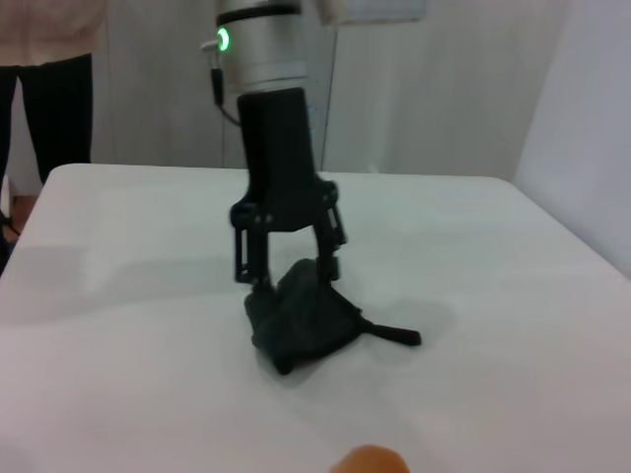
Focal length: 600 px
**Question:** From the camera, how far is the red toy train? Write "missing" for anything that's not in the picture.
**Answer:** missing

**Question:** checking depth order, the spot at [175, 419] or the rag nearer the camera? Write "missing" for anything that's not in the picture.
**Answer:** The spot at [175, 419].

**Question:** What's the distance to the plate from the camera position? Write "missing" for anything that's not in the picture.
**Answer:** missing

